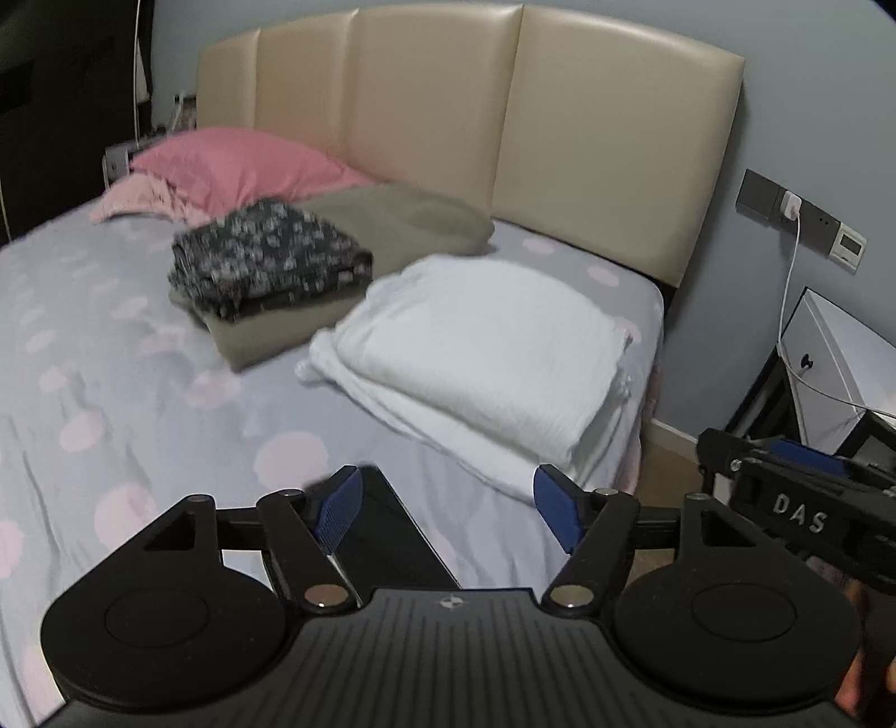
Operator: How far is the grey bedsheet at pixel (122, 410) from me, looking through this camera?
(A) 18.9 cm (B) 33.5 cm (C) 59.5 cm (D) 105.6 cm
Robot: B
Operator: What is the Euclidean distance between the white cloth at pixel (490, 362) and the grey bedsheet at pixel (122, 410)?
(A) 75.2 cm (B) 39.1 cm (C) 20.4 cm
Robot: B
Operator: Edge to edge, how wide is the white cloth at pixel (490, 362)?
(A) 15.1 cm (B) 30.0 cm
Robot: B
